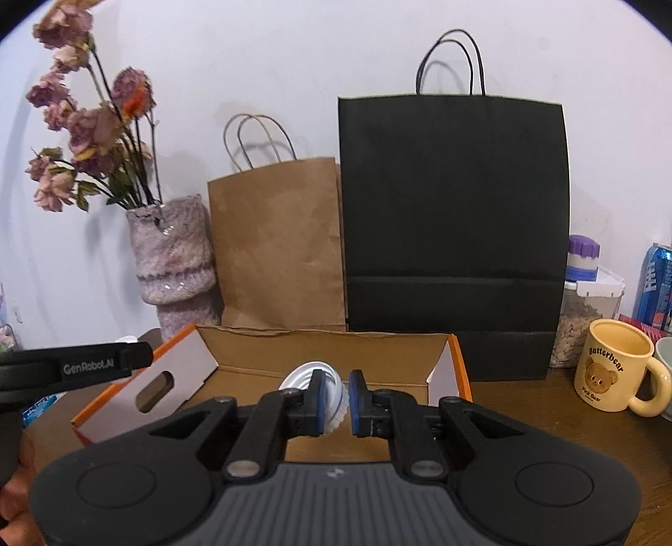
* **seed jar pixel:** (584, 311)
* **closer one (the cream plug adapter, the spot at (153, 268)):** not in this picture
* **camera range to the black paper bag seen at (454, 219) (cm):** 30
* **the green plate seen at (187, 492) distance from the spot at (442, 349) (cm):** not visible
* **line length the spot at (492, 135) to the spot at (465, 514) (cm):** 32
